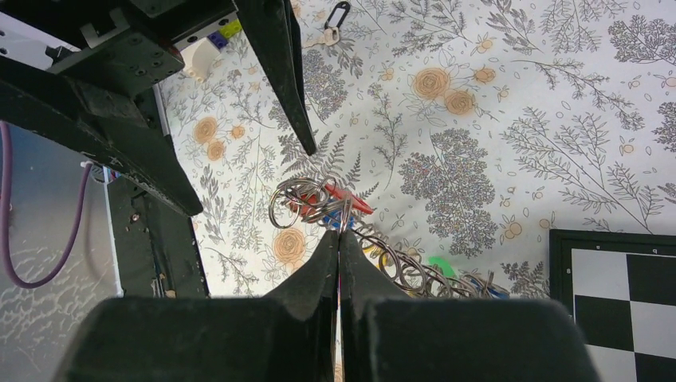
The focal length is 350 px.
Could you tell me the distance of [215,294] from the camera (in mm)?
397

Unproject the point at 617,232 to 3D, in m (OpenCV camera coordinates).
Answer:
(0.216, 0.030, 0.267)

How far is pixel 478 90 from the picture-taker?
35.9 cm

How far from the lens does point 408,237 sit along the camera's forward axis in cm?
34.2

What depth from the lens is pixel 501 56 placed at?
362 mm

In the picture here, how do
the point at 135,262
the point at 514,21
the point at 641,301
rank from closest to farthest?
the point at 641,301 < the point at 514,21 < the point at 135,262

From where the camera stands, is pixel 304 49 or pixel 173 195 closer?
pixel 173 195

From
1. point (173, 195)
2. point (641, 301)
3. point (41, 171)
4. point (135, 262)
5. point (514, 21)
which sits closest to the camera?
point (173, 195)

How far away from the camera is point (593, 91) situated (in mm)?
322

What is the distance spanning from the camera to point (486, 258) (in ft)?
1.027

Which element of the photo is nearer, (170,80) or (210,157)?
(210,157)

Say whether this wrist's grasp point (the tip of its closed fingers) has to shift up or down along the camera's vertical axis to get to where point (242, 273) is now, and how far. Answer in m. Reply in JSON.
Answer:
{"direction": "down", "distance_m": 0.071}

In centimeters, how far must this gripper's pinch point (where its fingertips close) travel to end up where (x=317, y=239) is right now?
22.9

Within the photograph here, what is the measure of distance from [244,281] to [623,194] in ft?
1.237

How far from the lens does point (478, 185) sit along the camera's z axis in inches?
13.11

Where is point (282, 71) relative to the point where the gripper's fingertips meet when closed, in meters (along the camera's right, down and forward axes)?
(-0.026, -0.075, 0.008)

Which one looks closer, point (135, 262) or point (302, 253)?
point (302, 253)

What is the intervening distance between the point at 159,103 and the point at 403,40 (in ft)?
1.219

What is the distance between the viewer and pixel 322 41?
0.448 metres

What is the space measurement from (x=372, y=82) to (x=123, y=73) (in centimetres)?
28.3

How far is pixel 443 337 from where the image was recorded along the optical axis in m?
0.032

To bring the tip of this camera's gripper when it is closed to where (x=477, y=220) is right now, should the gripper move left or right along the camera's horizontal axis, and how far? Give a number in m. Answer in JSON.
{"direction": "right", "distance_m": 0.129}

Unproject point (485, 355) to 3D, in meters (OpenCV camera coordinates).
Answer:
(0.013, 0.014, 0.031)

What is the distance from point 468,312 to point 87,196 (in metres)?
0.626

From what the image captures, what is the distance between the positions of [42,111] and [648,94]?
1.420 ft

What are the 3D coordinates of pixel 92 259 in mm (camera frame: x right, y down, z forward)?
(-348, 90, 476)

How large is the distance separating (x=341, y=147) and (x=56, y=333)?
1.500 feet
